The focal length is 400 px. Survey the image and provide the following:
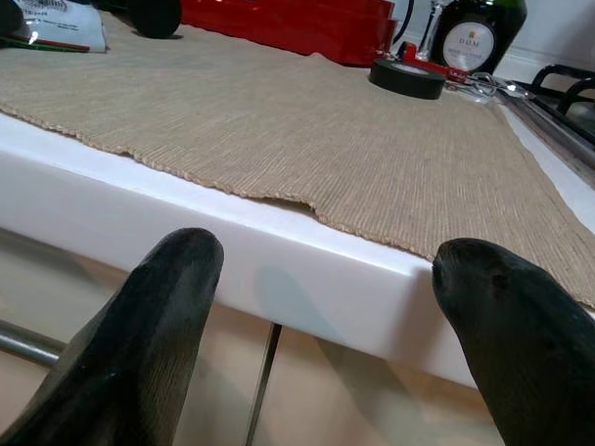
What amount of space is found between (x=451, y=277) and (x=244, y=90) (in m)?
0.195

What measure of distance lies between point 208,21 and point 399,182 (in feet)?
1.200

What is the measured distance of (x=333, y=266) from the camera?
118mm

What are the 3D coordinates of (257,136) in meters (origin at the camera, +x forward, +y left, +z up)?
(0.183, 0.018, 0.040)

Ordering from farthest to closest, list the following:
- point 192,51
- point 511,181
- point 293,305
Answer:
point 192,51 > point 511,181 > point 293,305

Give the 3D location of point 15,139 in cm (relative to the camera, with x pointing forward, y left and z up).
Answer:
(13.5, 9.8, 2.9)

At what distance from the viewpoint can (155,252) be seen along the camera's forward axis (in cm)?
8.3

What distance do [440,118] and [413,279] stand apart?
0.203 m

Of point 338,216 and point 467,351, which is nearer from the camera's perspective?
point 467,351

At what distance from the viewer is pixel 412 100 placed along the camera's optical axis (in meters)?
0.329

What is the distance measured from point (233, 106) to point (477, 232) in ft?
0.466

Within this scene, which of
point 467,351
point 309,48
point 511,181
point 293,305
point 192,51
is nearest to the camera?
point 467,351

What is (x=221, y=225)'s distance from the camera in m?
0.121

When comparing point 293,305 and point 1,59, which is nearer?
point 293,305

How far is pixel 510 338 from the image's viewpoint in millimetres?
72

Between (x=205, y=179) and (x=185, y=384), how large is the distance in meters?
0.073

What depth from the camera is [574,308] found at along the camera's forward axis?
0.068m

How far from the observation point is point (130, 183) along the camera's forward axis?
0.126m

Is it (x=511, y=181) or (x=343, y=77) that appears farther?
(x=343, y=77)

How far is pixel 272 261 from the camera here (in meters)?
0.122

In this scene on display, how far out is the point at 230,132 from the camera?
17.9 centimetres

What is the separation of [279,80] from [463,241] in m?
0.231

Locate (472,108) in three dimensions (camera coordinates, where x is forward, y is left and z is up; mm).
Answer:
(350, -155, 102)
